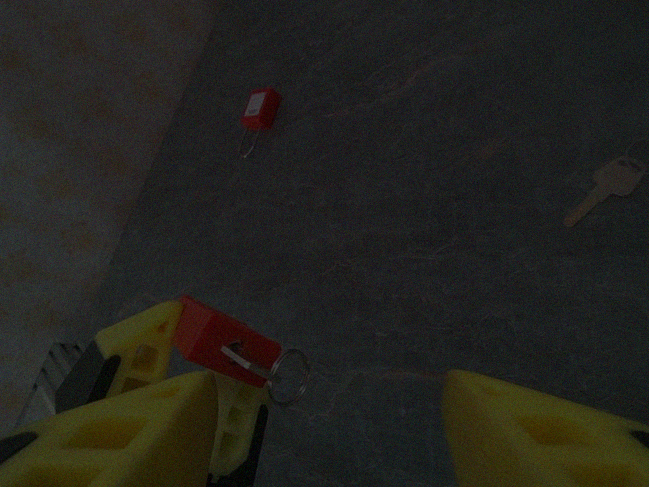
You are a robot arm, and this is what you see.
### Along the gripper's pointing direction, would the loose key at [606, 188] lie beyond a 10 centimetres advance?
Yep

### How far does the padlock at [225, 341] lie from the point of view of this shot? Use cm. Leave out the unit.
15.9

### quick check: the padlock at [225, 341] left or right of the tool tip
left

